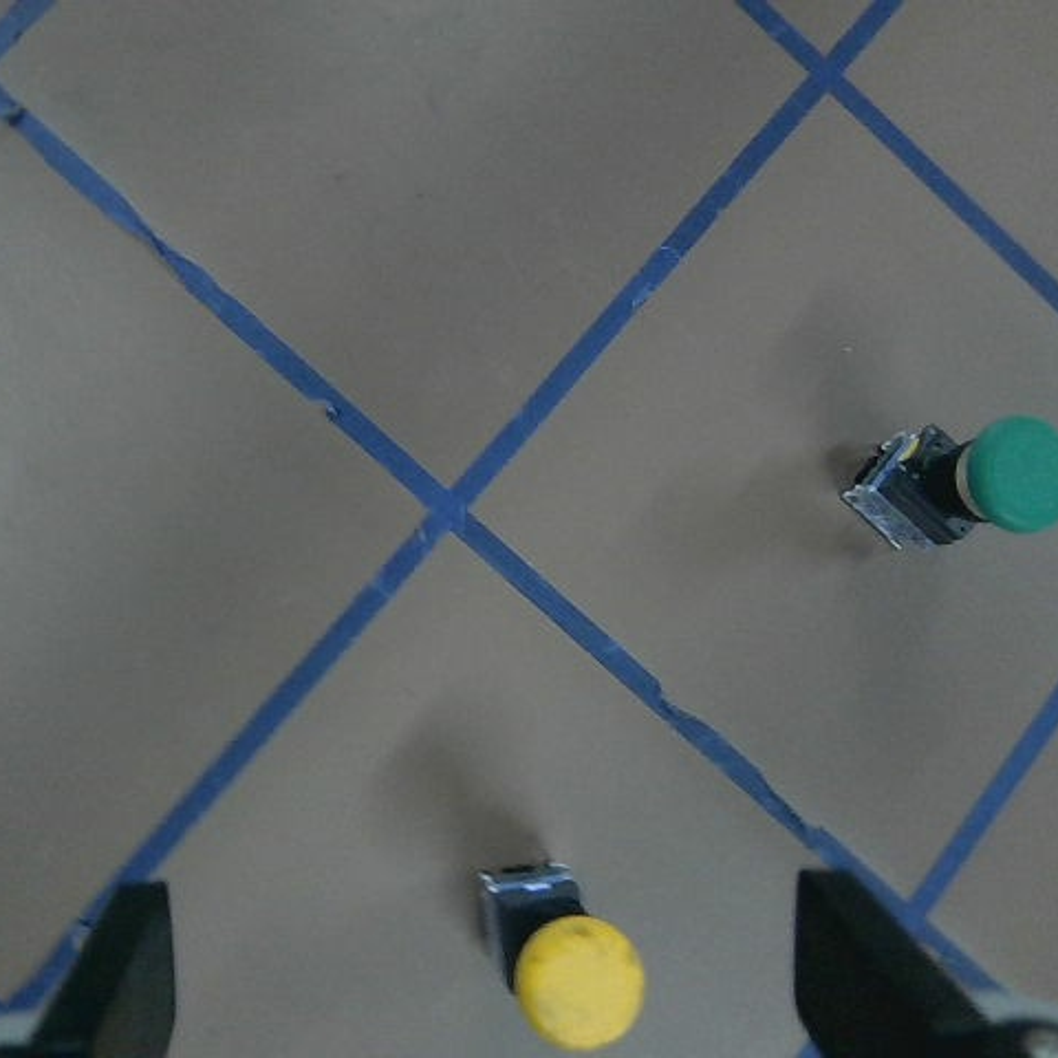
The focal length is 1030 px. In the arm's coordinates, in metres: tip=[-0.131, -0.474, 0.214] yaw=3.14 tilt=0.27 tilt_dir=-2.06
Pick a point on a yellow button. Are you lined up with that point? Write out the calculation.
Yellow button: pixel (580, 979)
Where the gripper would land: (363, 763)
Error right in the picture ≈ 0.056 m
Error up in the picture ≈ -0.057 m
Picture right, in the arm's axes = (cos(yaw), sin(yaw)) = (cos(3.14), sin(3.14)) = (-1.000, 0.002)
Picture up, in the arm's axes = (-sin(yaw), cos(yaw)) = (-0.002, -1.000)
Move = error right × picture right + error up × picture up = 0.056 × (-1.000, 0.002) + (-0.057) × (-0.002, -1.000) = (-0.056, 0.057) m
Target = tip + move = (-0.131, -0.474) + (-0.056, 0.057) = (-0.187, -0.417) m
Distance to move = √((-0.056)² + 0.057²) = 0.080 m
Lined up (within 0.02 m)? 0.080 ≥ 0.02, so no
